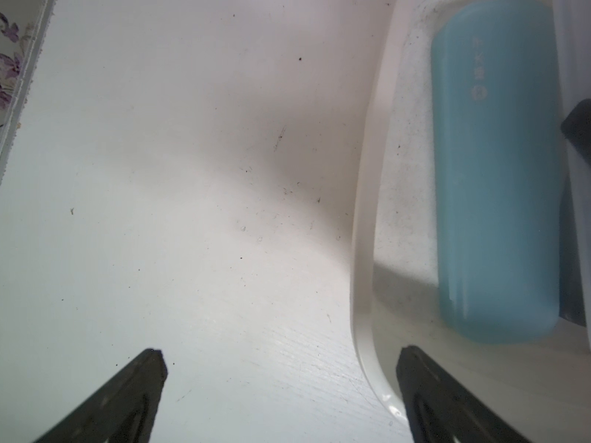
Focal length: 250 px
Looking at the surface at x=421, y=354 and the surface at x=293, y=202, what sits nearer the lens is the surface at x=421, y=354.
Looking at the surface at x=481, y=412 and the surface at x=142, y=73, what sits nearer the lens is the surface at x=481, y=412.
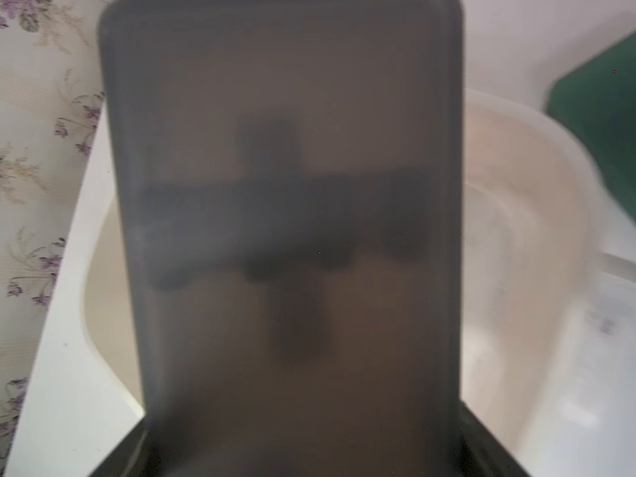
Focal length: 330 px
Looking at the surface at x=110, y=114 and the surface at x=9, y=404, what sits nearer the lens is the surface at x=110, y=114.
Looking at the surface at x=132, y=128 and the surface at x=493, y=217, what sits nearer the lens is the surface at x=132, y=128.
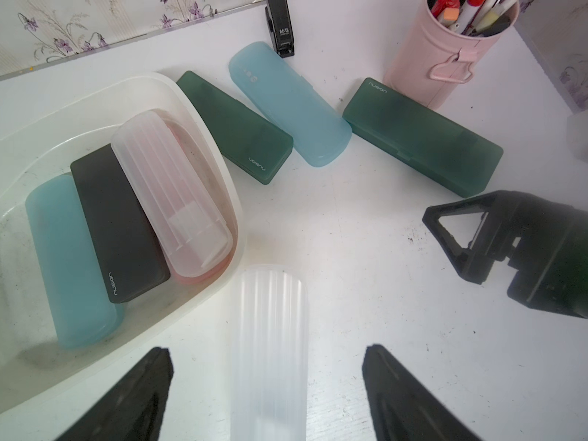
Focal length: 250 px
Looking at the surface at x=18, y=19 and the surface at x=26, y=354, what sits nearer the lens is the surface at x=26, y=354.
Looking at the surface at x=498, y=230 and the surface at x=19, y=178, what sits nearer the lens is the surface at x=498, y=230.
